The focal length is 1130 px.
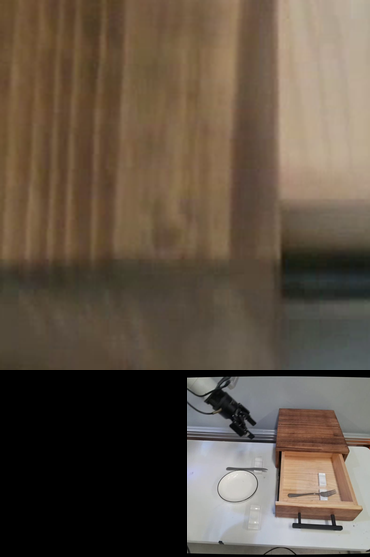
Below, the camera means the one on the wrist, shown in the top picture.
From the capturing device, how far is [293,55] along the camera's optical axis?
0.487 metres

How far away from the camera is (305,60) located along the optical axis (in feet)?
1.594

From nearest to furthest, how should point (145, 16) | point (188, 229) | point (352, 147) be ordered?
point (188, 229)
point (145, 16)
point (352, 147)

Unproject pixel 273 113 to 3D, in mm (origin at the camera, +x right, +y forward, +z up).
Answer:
(27, 350, 22)

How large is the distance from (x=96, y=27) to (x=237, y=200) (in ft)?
0.249

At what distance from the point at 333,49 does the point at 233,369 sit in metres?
0.152

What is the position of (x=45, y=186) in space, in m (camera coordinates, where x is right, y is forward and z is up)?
(-0.042, 0.340, -0.001)

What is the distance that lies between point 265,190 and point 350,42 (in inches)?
6.71

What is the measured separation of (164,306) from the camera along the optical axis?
360mm

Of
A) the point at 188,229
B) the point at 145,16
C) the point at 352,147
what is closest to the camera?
the point at 188,229

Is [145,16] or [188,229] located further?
[145,16]

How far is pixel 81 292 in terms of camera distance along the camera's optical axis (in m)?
0.347

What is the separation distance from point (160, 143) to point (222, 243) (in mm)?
38

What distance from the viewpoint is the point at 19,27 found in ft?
1.206

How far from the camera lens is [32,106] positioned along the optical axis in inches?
13.91

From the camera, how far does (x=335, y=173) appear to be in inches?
14.05

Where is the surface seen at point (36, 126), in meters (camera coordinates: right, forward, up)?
(-0.045, 0.350, 0.018)

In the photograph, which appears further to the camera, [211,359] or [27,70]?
[211,359]

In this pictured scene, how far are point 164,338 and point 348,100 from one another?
147 millimetres

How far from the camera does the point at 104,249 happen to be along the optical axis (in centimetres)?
33.0

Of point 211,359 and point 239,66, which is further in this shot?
point 211,359

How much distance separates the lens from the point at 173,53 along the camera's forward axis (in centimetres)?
35.9

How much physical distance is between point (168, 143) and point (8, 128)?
5.0 cm
